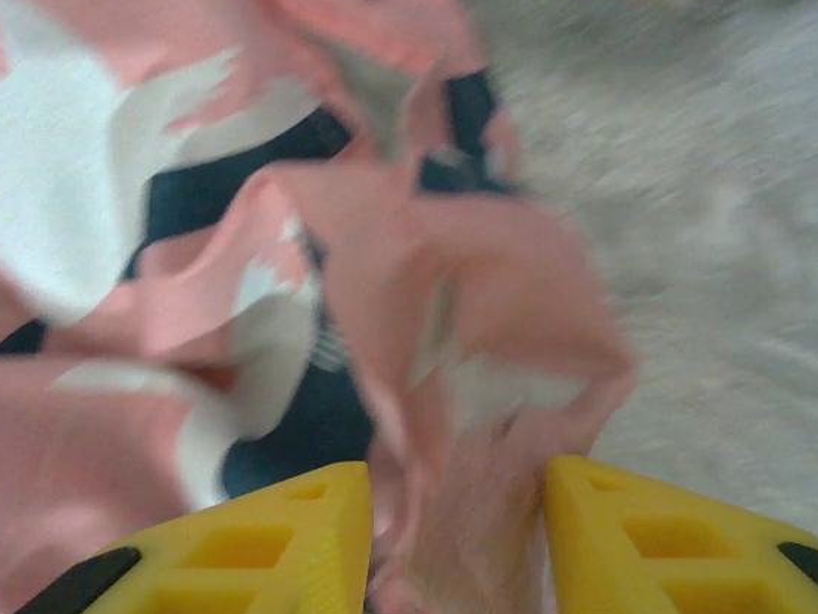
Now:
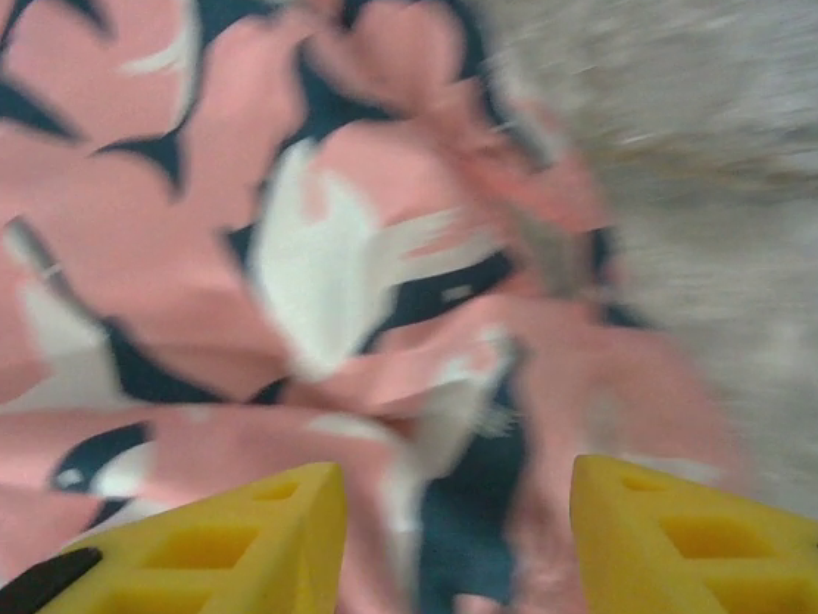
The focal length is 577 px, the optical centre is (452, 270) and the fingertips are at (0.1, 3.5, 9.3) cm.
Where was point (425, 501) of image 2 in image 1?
[239, 466]
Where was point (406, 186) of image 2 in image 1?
[161, 17]
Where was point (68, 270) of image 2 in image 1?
out of view
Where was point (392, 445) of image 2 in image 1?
[193, 399]
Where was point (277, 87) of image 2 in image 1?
out of view
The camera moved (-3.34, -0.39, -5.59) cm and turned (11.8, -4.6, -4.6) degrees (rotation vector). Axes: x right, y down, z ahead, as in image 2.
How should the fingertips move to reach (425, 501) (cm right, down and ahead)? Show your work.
Same point in image 1: (239, 466)
Lens distortion: small
Without the rotation = (239, 466) rotated by (-11.8, 4.6, 4.6) degrees = (252, 585)
Shift in x = 252 - 425 = -173 px
Pixels from centre = 252 - 452 = -200 px
Depth = (focal length * move right - pixels from centre * move ahead) / shift = (577 * (-3.34) - (-200) * (-5.59)) / (-173) = (-1927.18 - 1118) / (-173) = -3045.18 / (-173) = 17.6 cm
Right of the camera = (x - centre x) * depth / focal length = (425 - 452) * 17.6 / 577 = -0.8 cm
Down from the camera = (y - centre y) * depth / focal length = (501 - 270) * 17.6 / 577 = 7.0 cm
From the fingertips = (right, down, depth) - fingertips = (-0.8, 7.0, 17.6) - (0.1, 3.5, 9.3) = (-0.9, 3.5, 8.3) cm
Between the fingers? no
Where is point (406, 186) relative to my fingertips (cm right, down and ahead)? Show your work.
Same point in image 1: (161, 17)
Lens distortion: small
Without the rotation = (161, 17) rotated by (-11.8, 4.6, 4.6) degrees = (248, 136)
Shift in x = 248 - 406 = -158 px
Pixels from centre = 248 - 452 = -204 px
Depth = (focal length * move right - pixels from centre * move ahead) / shift = (577 * (-3.34) - (-204) * (-5.59)) / (-158) = (-1927.18 - 1140.36) / (-158) = -3067.54 / (-158) = 19.4 cm
Right of the camera = (x - centre x) * depth / focal length = (406 - 452) * 19.4 / 577 = -1.5 cm
Down from the camera = (y - centre y) * depth / focal length = (186 - 270) * 19.4 / 577 = -2.8 cm
From the fingertips = (right, down, depth) - fingertips = (-1.5, -2.8, 19.4) - (0.1, 3.5, 9.3) = (-1.6, -6.3, 10.1) cm
Between the fingers? no
